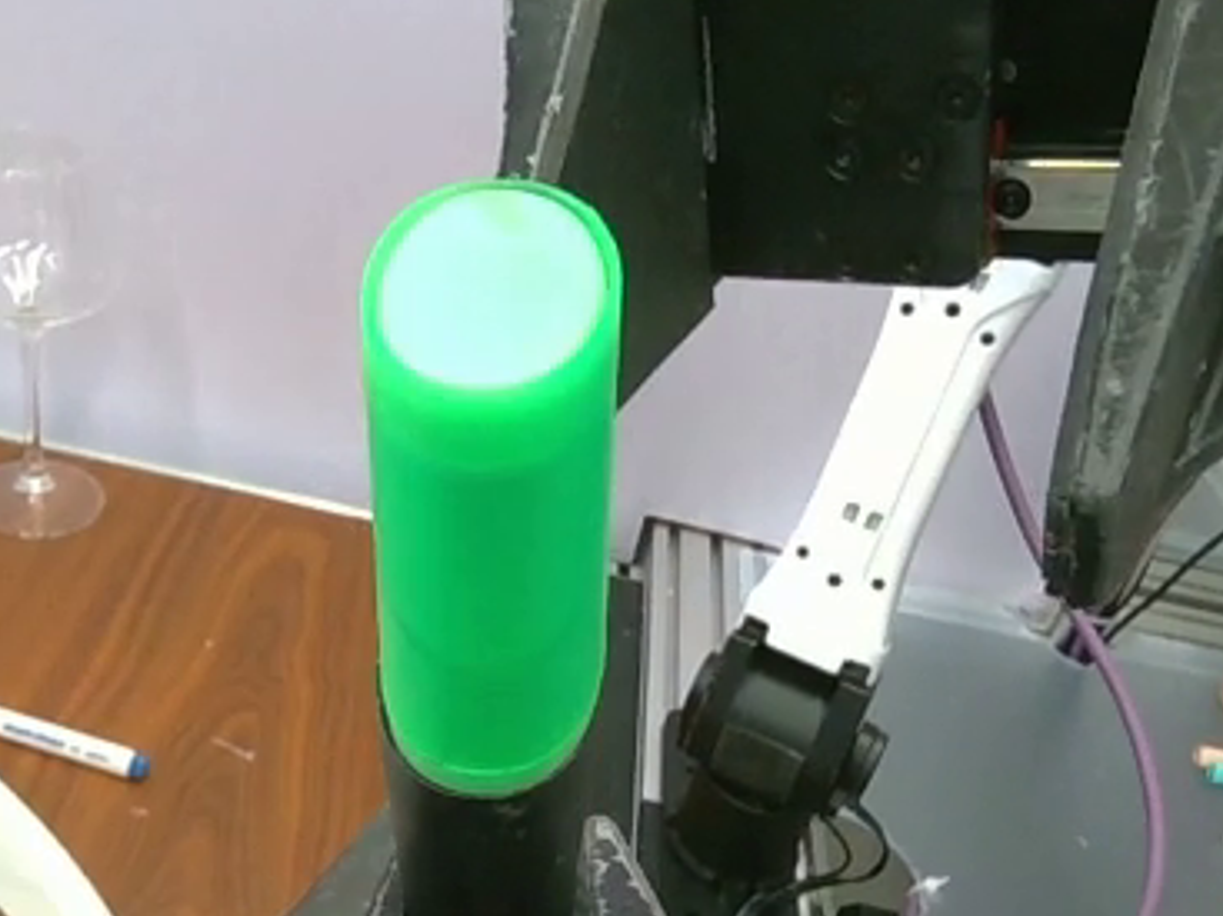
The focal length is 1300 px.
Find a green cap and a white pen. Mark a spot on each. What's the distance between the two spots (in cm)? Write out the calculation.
Green cap: at (494, 284), depth: about 7.2 cm
White pen: at (58, 741), depth: about 63.5 cm
Gap across the image: about 25.9 cm
Depth gap = 63.5 - 7.2 = 56.3 cm
Distance = sqrt(gap across the image^2 + depth gap^2) = sqrt(25.9^2 + 56.3^2) = 62.0 cm
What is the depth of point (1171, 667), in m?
0.90
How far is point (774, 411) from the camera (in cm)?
85.1
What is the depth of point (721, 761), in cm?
58.4
